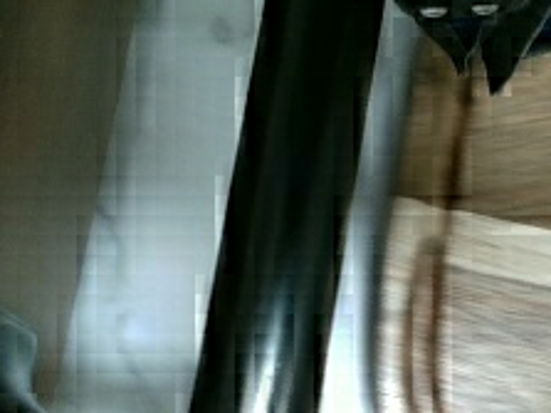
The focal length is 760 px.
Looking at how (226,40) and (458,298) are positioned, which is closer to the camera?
(458,298)

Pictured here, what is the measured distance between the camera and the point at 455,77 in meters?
0.201

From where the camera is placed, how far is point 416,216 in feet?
0.645

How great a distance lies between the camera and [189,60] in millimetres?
213

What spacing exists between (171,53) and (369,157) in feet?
0.204

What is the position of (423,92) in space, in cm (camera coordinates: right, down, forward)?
(4.0, -3.0, 20.1)

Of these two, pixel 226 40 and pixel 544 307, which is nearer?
pixel 544 307

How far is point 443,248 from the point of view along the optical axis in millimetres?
195

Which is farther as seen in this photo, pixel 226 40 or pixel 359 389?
pixel 226 40

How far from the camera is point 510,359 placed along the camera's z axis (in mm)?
190

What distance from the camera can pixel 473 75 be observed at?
201 millimetres

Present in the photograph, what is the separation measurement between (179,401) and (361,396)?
47 millimetres

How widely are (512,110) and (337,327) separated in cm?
7.4

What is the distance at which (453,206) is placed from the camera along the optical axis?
19.7cm

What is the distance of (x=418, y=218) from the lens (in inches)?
7.72

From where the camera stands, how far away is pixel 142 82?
8.36 inches

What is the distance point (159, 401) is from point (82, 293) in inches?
1.36

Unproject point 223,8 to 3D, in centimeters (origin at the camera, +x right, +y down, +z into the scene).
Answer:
(-1.4, -5.5, 21.5)

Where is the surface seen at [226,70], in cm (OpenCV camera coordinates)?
(-1.4, -3.8, 21.2)

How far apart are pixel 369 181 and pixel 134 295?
0.068 m
